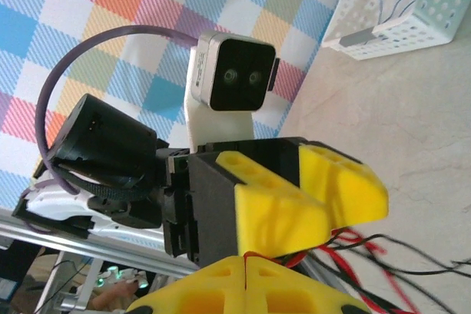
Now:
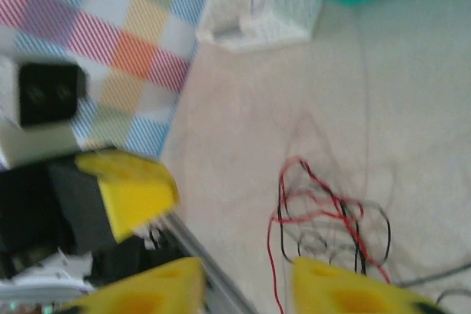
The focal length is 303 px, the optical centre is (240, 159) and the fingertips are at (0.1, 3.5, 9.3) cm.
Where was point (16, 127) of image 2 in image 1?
[207, 106]
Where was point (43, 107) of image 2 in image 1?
[233, 88]
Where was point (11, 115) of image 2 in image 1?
[204, 93]
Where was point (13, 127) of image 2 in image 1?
[204, 106]
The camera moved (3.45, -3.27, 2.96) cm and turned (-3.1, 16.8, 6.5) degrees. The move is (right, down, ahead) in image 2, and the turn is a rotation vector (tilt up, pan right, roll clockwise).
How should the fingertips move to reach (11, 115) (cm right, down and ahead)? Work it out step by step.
Same point in image 1: (204, 93)
Lens distortion: small
With the camera's turn undone = (204, 93) rotated by (3.1, -16.8, -6.5) degrees = (97, 79)
Disparity in x = 97 − 11 = 86 px
Pixels from centre = 97 − 240 = -143 px
Depth = (focal length × move right − pixels from centre × move ahead) ÷ disparity = (303 × 3.45 − (-143) × 2.96) ÷ 86 = (1045.35 − (-423.28)) ÷ 86 = 1468.63 ÷ 86 = 17.1 cm
Right of the camera ≈ -13.1 cm
Down from the camera ≈ -2.5 cm
Offset = (right, down, depth) − fingertips = (-13.1, -2.5, 17.1) − (0.1, 3.5, 9.3) = (-13.2, -6.0, 7.8) cm
Would closing now pinch that exact spot? no
